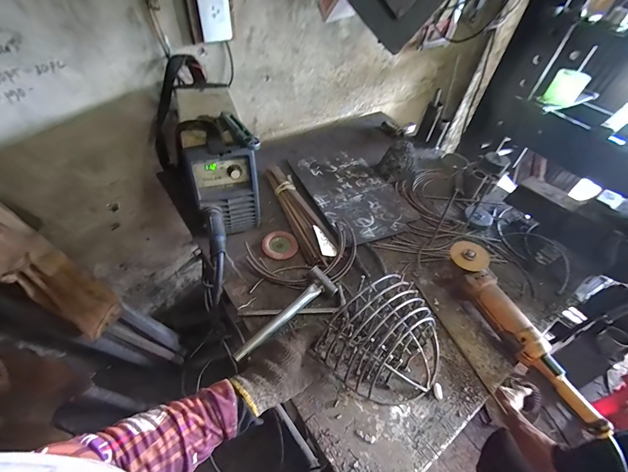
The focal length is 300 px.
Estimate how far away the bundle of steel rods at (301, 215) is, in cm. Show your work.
Edges: (276, 165), (323, 265)
Actual size parallel to the image plane ~ 28.9 cm
Size in the image = sqrt((323 - 276)**2 + (265 - 165)**2) = 110 px
Depth = focal length * actual size / size in the image = 300 * 28.9 / 110 = 78.8 cm
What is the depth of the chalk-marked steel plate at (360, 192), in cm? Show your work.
Edges: (308, 156), (385, 238)
Actual size parallel to the image plane ~ 33.3 cm
Size in the image = sqrt((385 - 308)**2 + (238 - 156)**2) = 112 px
Depth = focal length * actual size / size in the image = 300 * 33.3 / 112 = 89.2 cm
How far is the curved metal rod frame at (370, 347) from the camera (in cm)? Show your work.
Edges: (346, 302), (428, 392)
Actual size parallel to the image plane ~ 21.6 cm
Size in the image = sqrt((428 - 346)**2 + (392 - 302)**2) = 122 px
Depth = focal length * actual size / size in the image = 300 * 21.6 / 122 = 53.1 cm
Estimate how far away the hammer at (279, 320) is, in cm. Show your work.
Edges: (324, 273), (237, 361)
Actual size parallel to the image plane ~ 24.2 cm
Size in the image = sqrt((324 - 237)**2 + (361 - 273)**2) = 124 px
Depth = focal length * actual size / size in the image = 300 * 24.2 / 124 = 58.5 cm
